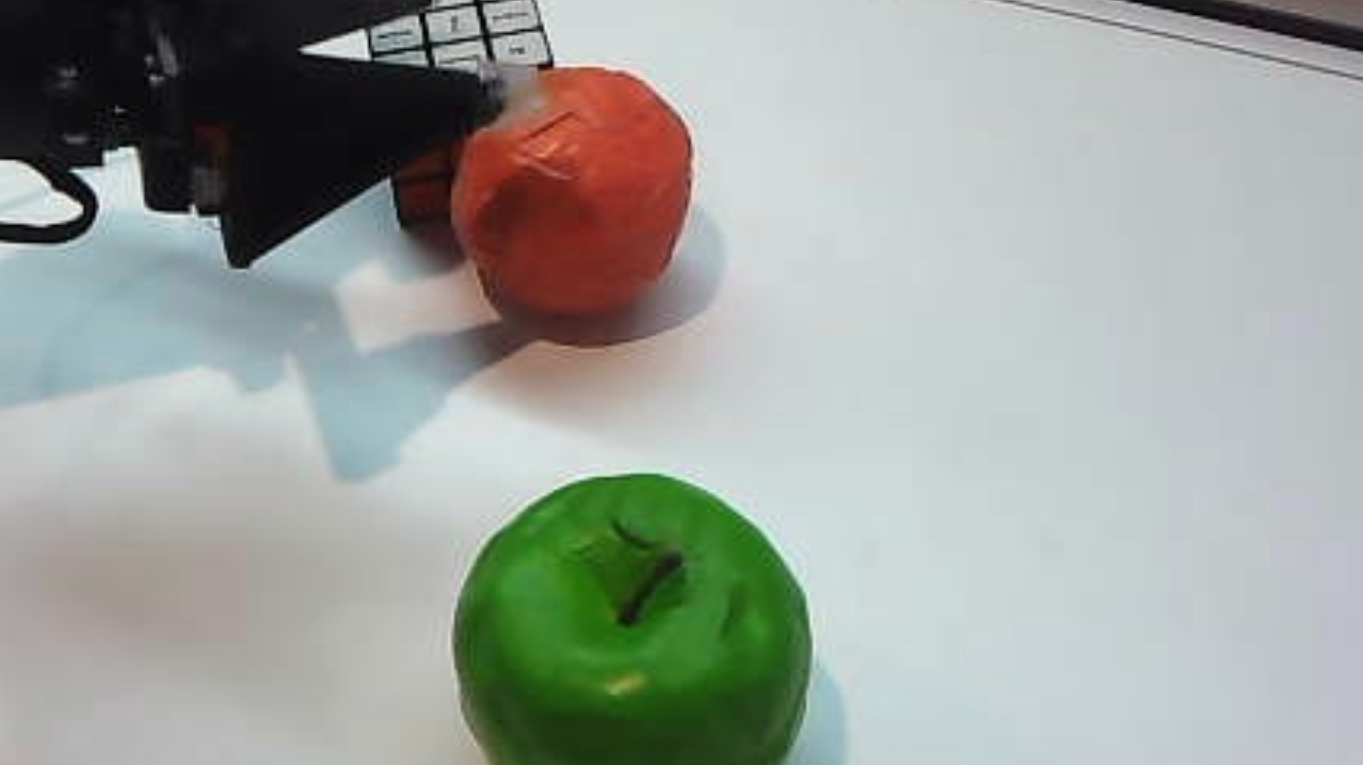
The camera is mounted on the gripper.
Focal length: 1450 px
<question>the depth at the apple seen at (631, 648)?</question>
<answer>12 in</answer>
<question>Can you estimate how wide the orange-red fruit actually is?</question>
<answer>3 in</answer>
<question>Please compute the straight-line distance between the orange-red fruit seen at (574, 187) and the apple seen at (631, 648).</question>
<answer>6 in</answer>
